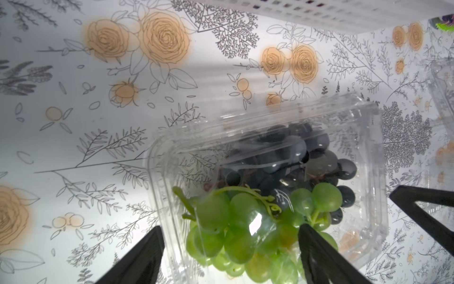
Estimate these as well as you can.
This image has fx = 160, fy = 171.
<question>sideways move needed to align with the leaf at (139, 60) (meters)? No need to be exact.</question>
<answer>0.07 m left.</answer>
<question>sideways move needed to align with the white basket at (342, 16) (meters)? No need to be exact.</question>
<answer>0.10 m right.</answer>
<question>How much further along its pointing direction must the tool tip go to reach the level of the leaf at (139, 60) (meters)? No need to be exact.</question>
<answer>0.08 m.</answer>
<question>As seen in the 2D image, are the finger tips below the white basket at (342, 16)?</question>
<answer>Yes.</answer>
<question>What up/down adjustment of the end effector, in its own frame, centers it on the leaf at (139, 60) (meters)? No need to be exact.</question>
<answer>0.08 m up.</answer>
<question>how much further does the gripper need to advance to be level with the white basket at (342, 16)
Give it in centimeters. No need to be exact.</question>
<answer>11 cm.</answer>
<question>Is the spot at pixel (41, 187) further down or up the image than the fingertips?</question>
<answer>Up.</answer>
